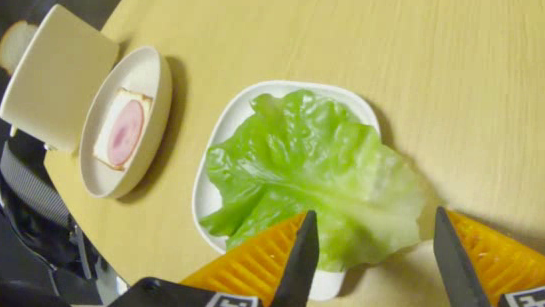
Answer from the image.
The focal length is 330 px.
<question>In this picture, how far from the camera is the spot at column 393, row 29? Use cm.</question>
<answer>21.5</answer>
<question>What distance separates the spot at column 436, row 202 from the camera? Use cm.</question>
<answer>16.7</answer>
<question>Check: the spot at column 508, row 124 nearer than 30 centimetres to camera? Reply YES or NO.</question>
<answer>YES.</answer>
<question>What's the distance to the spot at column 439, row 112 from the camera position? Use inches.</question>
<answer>7.0</answer>
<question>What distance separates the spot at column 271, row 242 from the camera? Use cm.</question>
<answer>13.1</answer>
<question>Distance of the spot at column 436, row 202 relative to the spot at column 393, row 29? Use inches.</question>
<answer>5.9</answer>
